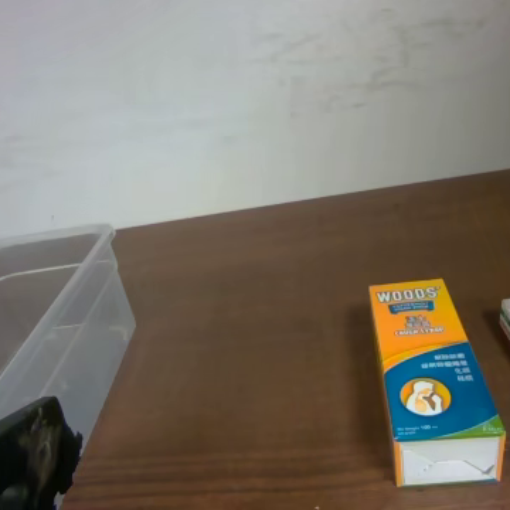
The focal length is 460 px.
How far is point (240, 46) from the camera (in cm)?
53.8
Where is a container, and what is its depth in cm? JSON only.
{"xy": [12, 333], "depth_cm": 42.6}
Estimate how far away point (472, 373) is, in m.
0.261
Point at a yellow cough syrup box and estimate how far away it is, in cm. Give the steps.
Position in the image: (442, 415)
Edges: (386, 390), (482, 376)
Apparent size = √((482 - 386)² + (390 - 376)²) = 97 px
Real size ≈ 5.5 cm
Distance from the camera = focal length · real size / apparent size = 460 · 5.5 / 97 = 26.1 cm
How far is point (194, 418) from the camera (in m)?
0.321
